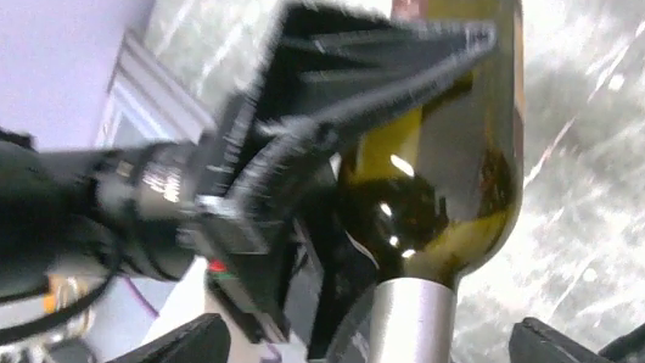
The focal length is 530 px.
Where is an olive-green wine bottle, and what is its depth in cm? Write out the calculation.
Position in the image: (431, 179)
Edge pixels: (351, 238), (504, 238)
Size in the image = 504 − 351 = 153 px
Actual size ≈ 5.7 cm
Distance from the camera = focal length × actual size / size in the image = 530 × 5.7 / 153 = 19.7 cm
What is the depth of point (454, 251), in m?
0.183
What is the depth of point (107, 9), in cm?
62.4
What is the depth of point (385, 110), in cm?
17.5
